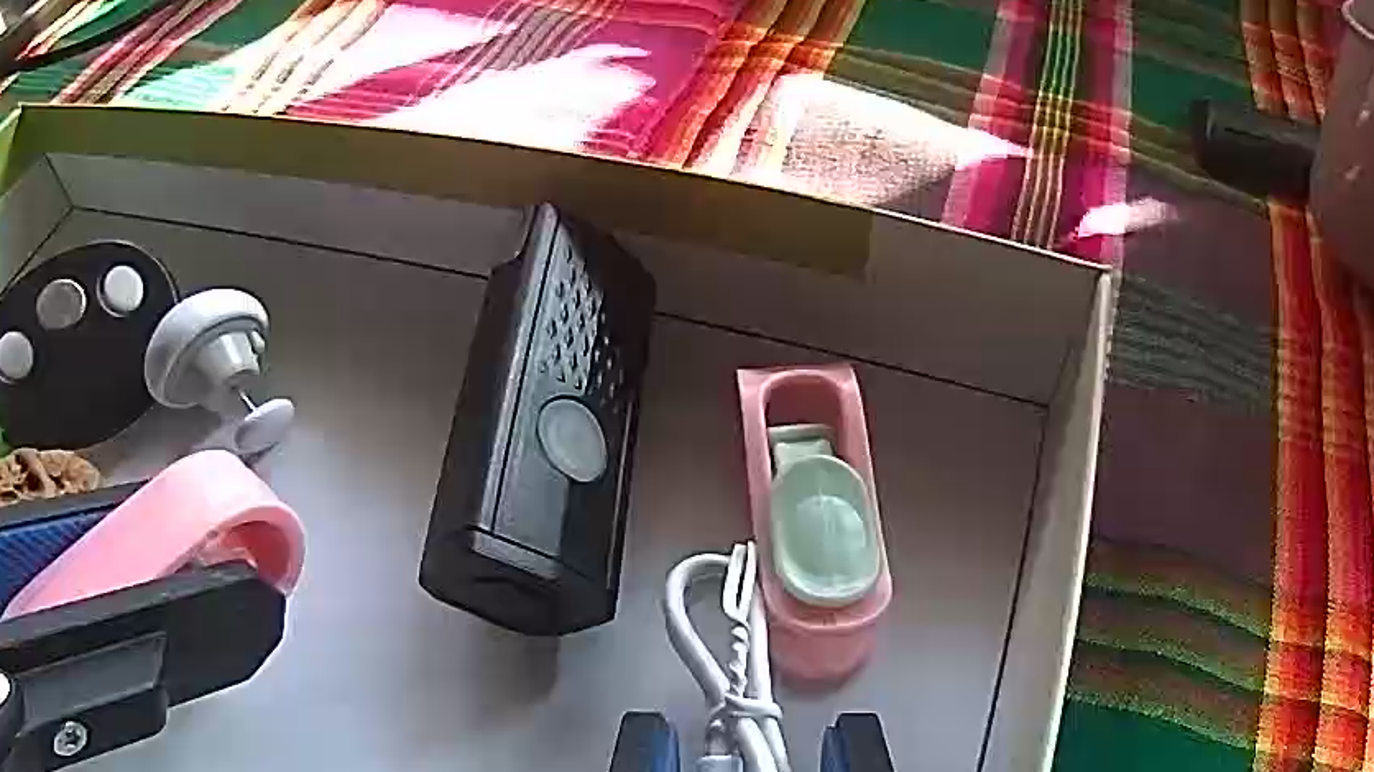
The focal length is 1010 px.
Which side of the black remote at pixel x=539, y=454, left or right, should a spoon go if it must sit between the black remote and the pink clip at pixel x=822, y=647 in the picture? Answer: Right
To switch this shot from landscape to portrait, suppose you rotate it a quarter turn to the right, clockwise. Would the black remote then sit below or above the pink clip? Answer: Above
